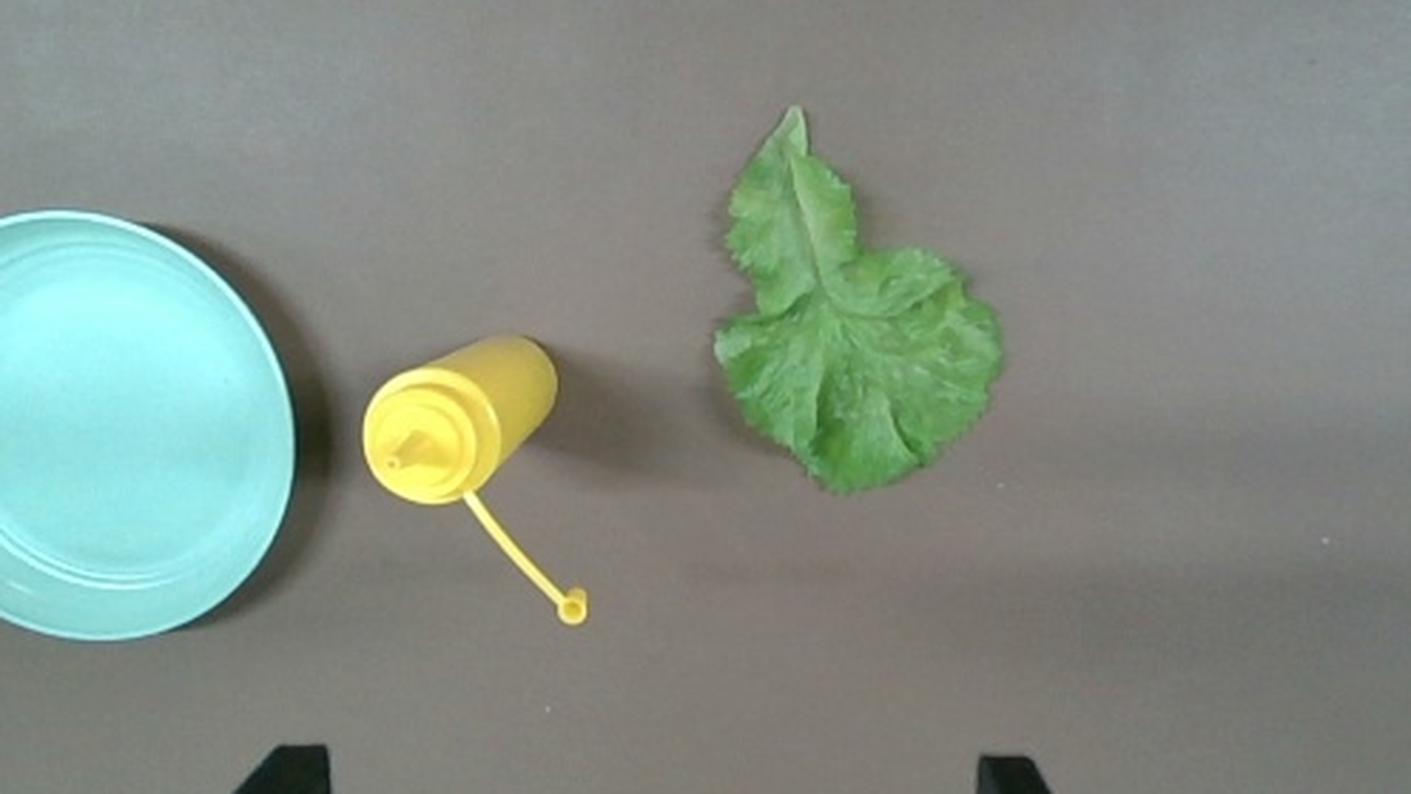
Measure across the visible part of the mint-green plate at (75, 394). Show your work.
Actual span ≈ 19.7 cm
Edge pixels: (79, 214), (79, 636)
Apparent span = 636 - 214 = 422 px
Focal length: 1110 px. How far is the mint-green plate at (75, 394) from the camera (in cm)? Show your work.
Depth = focal length * actual span / apparent span = 1110 * 19.7 / 422 = 51.8 cm
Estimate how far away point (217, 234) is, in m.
0.51
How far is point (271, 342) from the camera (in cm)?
51.3
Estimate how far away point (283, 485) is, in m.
0.50
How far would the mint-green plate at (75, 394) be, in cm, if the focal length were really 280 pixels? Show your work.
Depth = focal length * actual span / apparent span = 280 * 19.7 / 422 = 13.1 cm
